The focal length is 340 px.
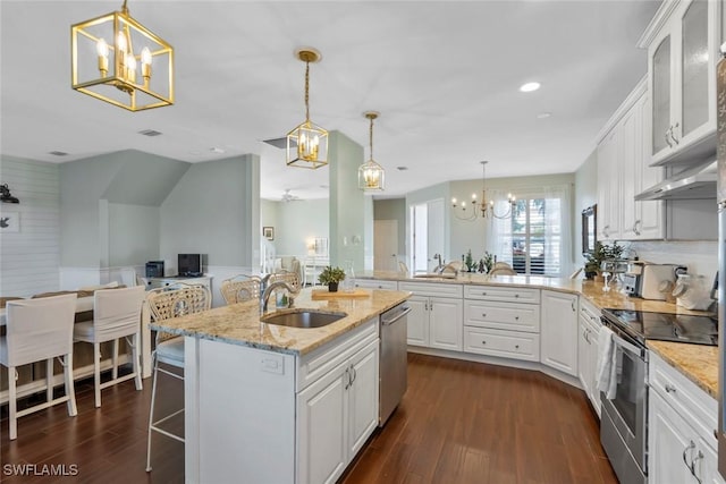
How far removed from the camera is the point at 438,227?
8.25 m

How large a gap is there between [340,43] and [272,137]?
2368 millimetres

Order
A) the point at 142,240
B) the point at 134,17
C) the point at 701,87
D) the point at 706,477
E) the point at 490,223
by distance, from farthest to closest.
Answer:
the point at 490,223 > the point at 142,240 > the point at 134,17 > the point at 701,87 > the point at 706,477

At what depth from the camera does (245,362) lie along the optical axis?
158 centimetres

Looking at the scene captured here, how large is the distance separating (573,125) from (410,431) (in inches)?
149

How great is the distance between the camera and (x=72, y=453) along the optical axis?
7.13ft

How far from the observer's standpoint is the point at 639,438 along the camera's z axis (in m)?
1.61

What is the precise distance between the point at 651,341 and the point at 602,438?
106 centimetres

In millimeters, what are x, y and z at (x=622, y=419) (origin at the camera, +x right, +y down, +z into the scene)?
(1403, 964, 1821)

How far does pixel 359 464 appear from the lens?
2.09 meters

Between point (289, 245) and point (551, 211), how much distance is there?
7516mm

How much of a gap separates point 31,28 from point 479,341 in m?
4.50

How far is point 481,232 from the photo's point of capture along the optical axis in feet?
24.3

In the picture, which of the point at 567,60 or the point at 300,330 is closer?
the point at 300,330

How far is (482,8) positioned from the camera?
1.98 m

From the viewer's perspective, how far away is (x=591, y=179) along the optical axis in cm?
511

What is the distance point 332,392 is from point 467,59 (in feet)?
8.16

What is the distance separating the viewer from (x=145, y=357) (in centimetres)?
337

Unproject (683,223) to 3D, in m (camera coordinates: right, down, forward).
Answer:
(2.13, -0.12, 2.23)

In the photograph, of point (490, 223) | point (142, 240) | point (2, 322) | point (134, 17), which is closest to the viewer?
point (134, 17)

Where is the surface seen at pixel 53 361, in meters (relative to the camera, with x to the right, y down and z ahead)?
(-2.73, 1.05, 2.97)

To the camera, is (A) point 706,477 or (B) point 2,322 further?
(B) point 2,322

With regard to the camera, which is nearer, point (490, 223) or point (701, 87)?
point (701, 87)
